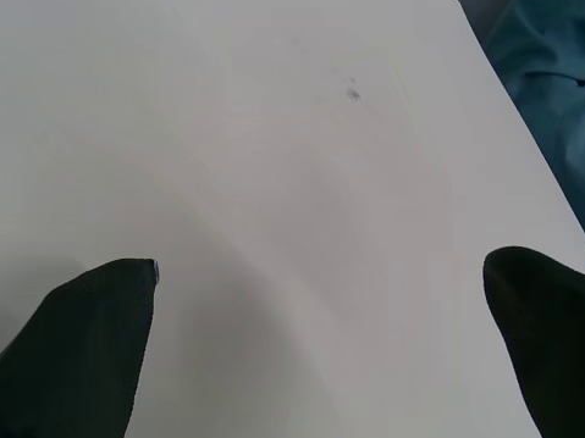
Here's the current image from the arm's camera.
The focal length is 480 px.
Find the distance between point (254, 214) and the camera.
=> 16.3 centimeters
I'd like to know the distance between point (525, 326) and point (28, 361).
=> 7.8 centimeters
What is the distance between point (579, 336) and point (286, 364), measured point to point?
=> 8.4 centimeters
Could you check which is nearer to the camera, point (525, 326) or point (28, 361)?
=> point (28, 361)
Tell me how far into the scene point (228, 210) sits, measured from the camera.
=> 15.9 centimeters
